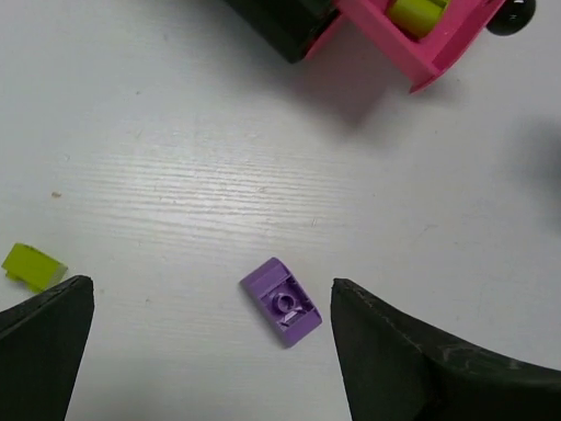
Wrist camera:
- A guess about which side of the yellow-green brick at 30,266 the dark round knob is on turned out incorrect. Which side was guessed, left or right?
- left
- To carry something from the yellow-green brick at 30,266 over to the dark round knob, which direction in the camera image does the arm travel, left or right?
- right
